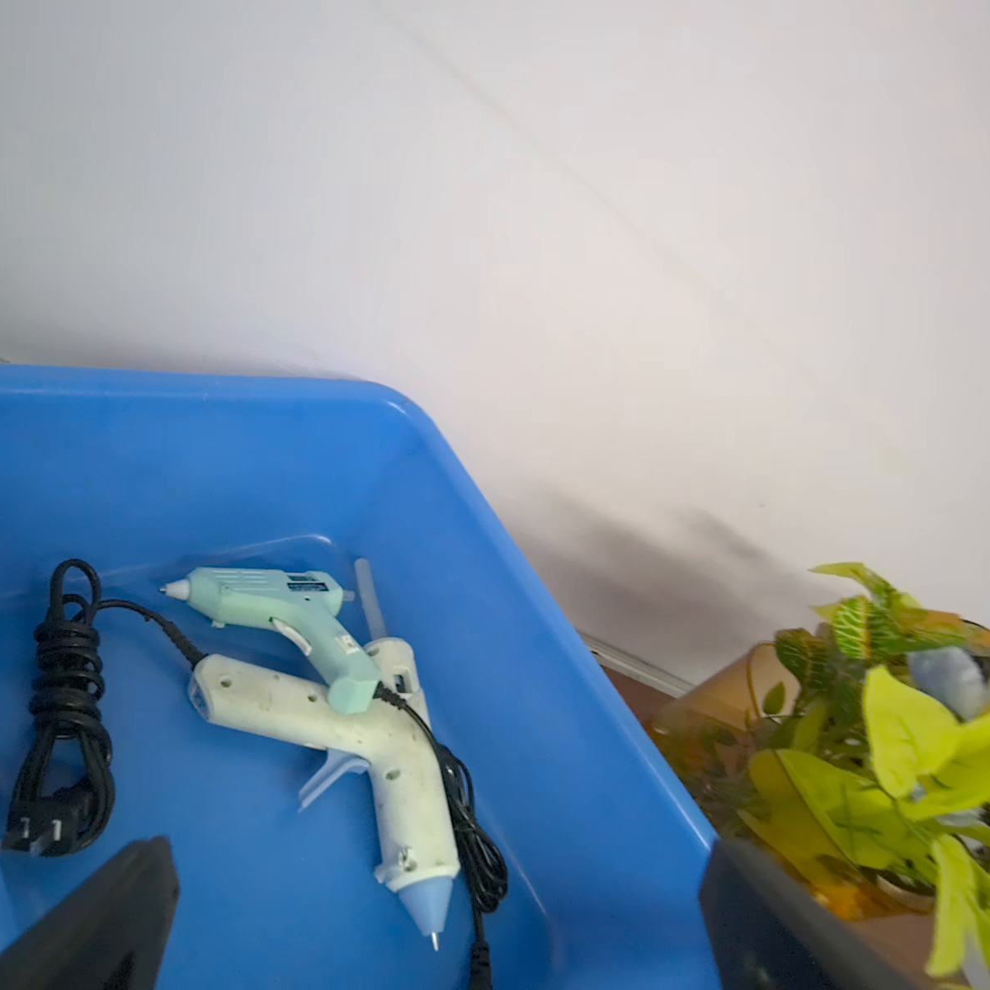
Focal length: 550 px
The approach-axis offset between the TCP and the pale teal glue gun located at column 286, row 603 is 9.1 inches.
In the photo, the pale teal glue gun located at column 286, row 603 is found to the left of the gripper.
